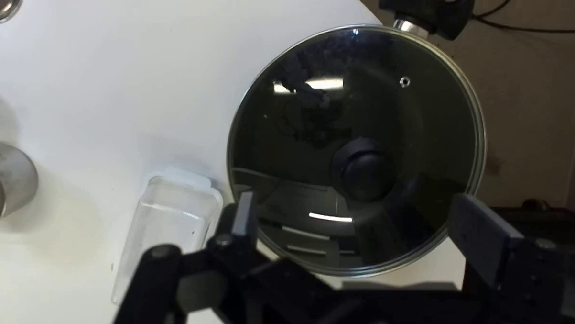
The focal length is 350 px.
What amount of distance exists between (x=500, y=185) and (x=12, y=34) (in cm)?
140.0

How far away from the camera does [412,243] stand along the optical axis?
387 mm

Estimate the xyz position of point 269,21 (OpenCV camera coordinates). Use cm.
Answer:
(-2.2, -16.7, 41.7)

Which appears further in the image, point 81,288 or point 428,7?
point 81,288

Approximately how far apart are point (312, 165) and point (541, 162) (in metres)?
1.185

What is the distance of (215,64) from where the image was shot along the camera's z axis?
0.427m

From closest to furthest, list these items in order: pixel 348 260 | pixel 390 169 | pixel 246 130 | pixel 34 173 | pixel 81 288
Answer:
pixel 390 169
pixel 246 130
pixel 348 260
pixel 34 173
pixel 81 288

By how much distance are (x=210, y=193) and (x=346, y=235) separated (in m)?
0.181

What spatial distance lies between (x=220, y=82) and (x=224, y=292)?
353 millimetres

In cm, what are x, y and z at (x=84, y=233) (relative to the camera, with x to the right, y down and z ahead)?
(-27.5, 9.7, 47.4)

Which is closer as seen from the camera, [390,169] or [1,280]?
[390,169]

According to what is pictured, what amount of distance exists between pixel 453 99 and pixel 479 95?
100.7cm

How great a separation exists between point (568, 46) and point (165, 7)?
4.324ft

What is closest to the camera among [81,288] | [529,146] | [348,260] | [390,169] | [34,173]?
[390,169]

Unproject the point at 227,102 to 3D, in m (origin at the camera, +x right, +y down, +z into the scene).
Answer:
(-0.075, -0.074, 0.439)

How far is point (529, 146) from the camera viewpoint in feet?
4.052

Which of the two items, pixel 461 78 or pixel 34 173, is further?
pixel 34 173

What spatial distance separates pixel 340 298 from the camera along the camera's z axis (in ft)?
0.277

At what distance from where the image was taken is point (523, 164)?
1.249 metres

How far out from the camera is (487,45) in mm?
1150

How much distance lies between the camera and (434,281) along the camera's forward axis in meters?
0.509

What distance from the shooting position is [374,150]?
0.989 feet

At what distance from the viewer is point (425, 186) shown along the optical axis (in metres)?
0.389
